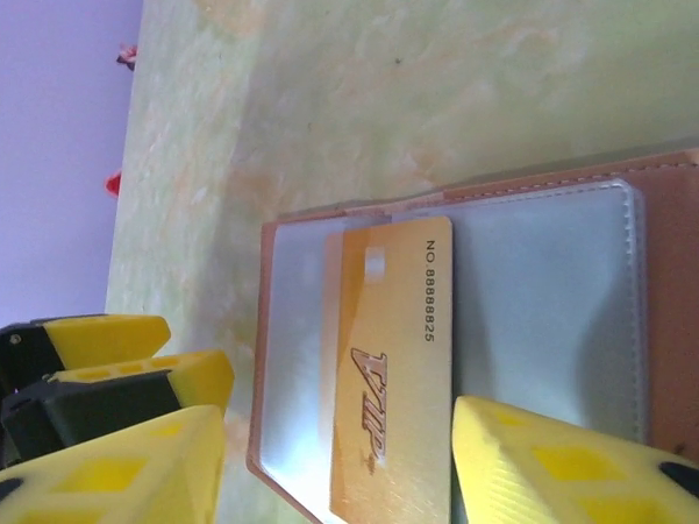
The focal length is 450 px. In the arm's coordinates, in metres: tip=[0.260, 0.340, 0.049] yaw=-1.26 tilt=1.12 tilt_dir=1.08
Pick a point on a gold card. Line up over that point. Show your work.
Gold card: at (391, 349)
Spot straight below the gripper: (415, 415)
Gap right in the image ≈ -0.006 m
Gap up in the image ≈ 0.014 m
Image right, in the arm's axes = (cos(yaw), sin(yaw)) = (cos(-1.26), sin(-1.26)) = (0.306, -0.952)
Image up, in the arm's axes = (-sin(yaw), cos(yaw)) = (0.952, 0.306)
Move = gap right × image right + gap up × image up = -0.006 × (0.306, -0.952) + 0.014 × (0.952, 0.306) = (0.011, 0.010) m
Goal = tip + move = (0.260, 0.340) + (0.011, 0.010) = (0.271, 0.350) m
Length of the move = √(0.011² + 0.010²) = 0.015 m
Lined up before the move (within 0.02 m)? 0.015 < 0.02, so yes
